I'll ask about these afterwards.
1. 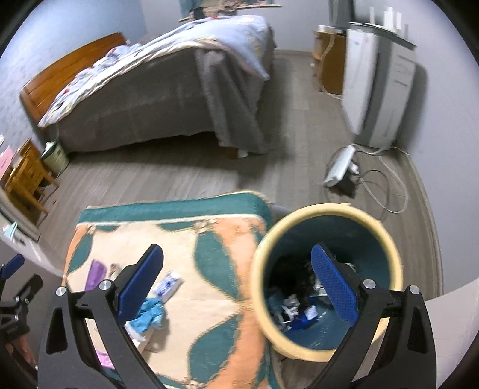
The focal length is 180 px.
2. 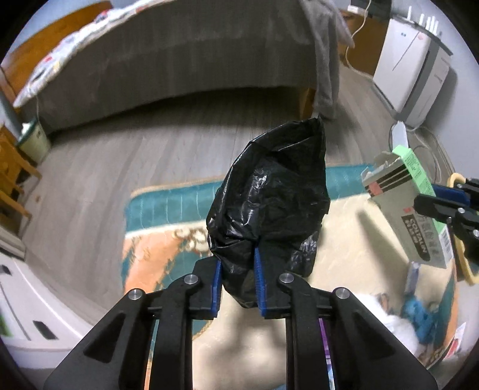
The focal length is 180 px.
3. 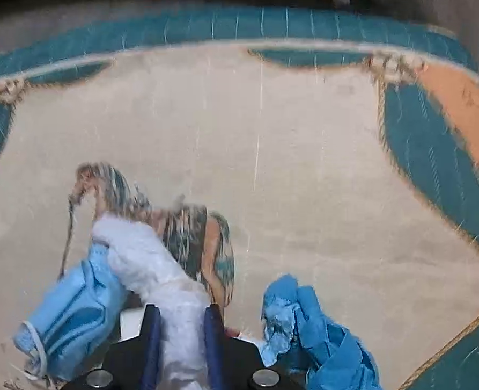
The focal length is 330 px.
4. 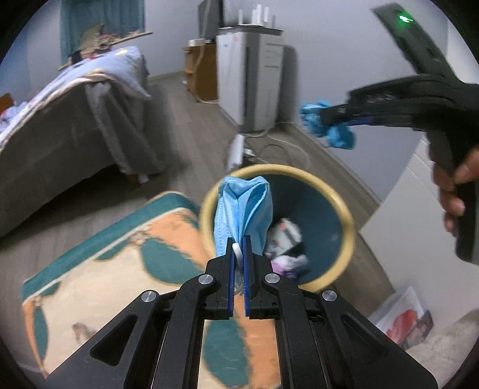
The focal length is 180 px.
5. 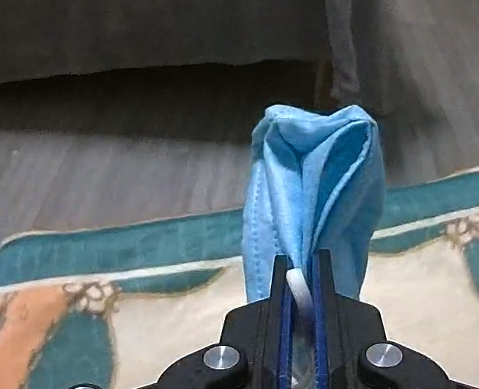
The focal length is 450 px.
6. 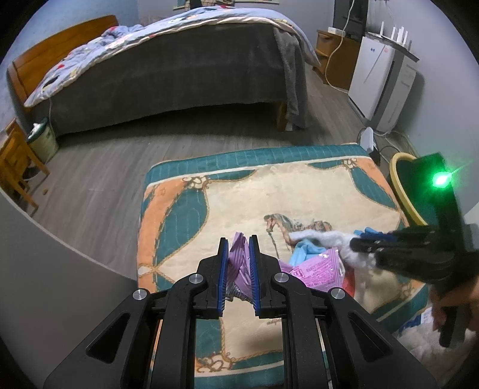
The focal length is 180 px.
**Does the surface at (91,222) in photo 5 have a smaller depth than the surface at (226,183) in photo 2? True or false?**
False.

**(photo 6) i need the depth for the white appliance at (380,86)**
65.4 cm.

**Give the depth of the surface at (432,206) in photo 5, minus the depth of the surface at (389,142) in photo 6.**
-42.5 cm.

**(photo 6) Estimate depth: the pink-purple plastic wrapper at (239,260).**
11.3 cm.

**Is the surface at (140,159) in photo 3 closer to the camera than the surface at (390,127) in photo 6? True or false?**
True.

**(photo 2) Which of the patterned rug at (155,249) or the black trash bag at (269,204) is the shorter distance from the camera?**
The black trash bag.

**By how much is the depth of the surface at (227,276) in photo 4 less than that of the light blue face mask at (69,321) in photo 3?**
5.9 cm.

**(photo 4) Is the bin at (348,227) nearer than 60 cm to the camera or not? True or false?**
True.

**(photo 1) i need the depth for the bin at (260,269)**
24.8 cm.

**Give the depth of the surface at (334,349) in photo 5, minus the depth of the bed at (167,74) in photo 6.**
-51.2 cm.

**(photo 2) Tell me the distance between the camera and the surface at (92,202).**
49.7 cm.

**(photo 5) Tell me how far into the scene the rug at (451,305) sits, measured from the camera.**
32.9 cm.

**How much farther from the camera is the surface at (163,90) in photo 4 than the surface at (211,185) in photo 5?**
99.7 cm.

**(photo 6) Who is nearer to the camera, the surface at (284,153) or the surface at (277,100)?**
The surface at (284,153).

